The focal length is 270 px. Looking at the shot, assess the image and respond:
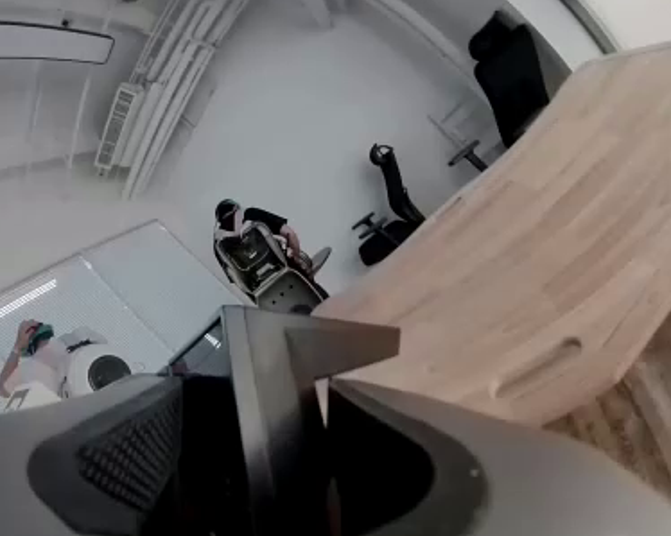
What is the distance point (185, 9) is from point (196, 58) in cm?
46.7

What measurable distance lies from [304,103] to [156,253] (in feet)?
7.352

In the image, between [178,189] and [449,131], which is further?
[178,189]

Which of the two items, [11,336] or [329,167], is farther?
[329,167]

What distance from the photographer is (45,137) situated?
1482 mm

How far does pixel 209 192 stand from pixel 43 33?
87.77 inches

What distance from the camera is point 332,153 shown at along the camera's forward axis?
2.501 m

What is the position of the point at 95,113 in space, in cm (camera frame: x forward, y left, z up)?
(187.0, 245.0, 169.2)

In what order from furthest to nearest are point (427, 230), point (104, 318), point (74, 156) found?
point (74, 156) > point (104, 318) > point (427, 230)

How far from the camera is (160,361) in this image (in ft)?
6.545

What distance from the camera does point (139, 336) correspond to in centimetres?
194.6

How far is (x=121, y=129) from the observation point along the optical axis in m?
1.814

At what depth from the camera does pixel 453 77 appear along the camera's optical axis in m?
2.082

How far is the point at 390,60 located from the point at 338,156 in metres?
1.001

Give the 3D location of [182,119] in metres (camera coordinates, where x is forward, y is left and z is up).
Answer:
(2.496, 1.671, 1.744)

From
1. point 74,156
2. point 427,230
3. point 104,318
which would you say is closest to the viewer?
point 427,230

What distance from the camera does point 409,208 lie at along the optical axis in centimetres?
219.9

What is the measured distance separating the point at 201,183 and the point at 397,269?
2.687 m

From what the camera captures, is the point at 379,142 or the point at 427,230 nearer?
the point at 427,230

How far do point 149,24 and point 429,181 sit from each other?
117.30 inches

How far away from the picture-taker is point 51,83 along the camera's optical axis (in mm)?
1180

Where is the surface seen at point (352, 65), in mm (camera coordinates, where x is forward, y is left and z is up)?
(2155, -259, 1805)

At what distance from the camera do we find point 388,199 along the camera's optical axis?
2.520 m
